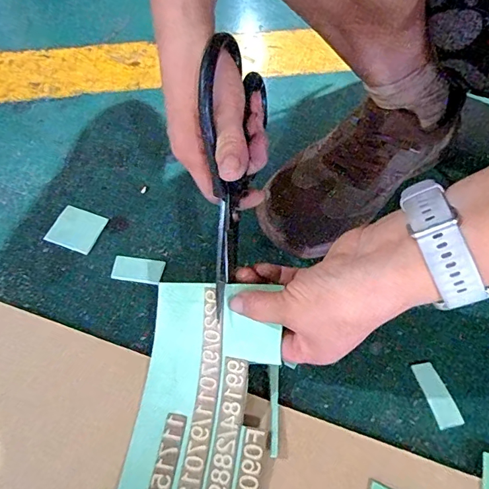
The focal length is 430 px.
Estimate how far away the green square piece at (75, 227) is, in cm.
41.0
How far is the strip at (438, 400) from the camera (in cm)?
32.9
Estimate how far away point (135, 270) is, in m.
0.382
